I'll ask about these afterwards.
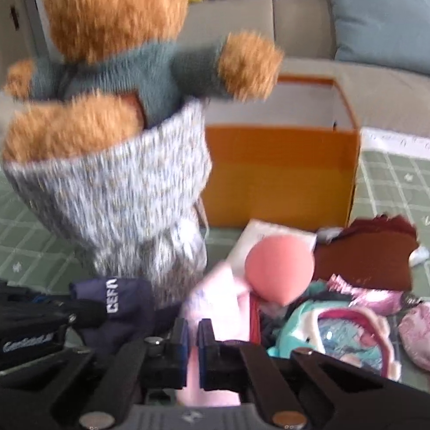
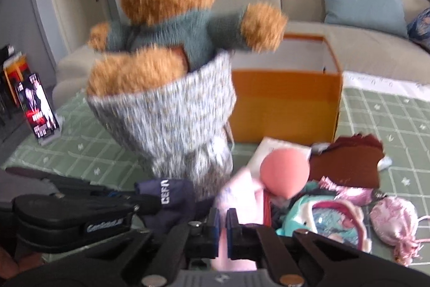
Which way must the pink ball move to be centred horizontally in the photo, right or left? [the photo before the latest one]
left
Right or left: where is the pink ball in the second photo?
right
